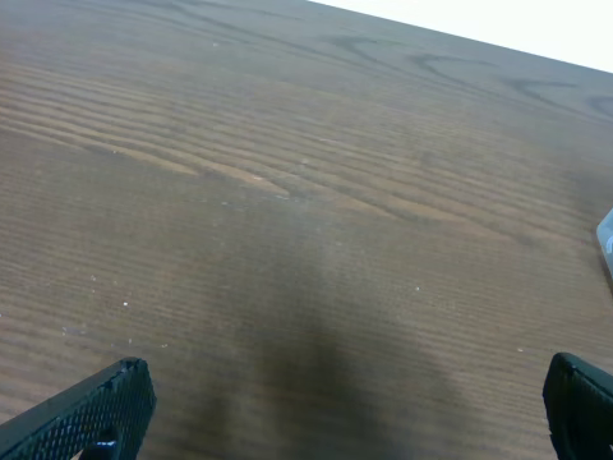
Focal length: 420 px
Depth-wise, how much farther is the spot at x=512, y=65 than the spot at x=565, y=409? Use a full sentence. -> The camera's distance to the spot at x=512, y=65 is greater than its distance to the spot at x=565, y=409 by 15.2 inches.
Work out how far the spot at x=130, y=275 is from the camera's viewpoint. Use a full sentence. -> As far as I can tell, the spot at x=130, y=275 is 8.9 inches from the camera.
Give me the depth of the spot at x=284, y=320. Use a full sentence. -> The spot at x=284, y=320 sits 8.6 inches from the camera.
Depth-wise, the spot at x=544, y=206 or the spot at x=598, y=111: which comes first? Use a full sentence. -> Weighing the spot at x=544, y=206 against the spot at x=598, y=111 for camera distance, the nearer is the spot at x=544, y=206.
Does the gap between the lens and the spot at x=597, y=303 exceed 5.2 inches? -> yes
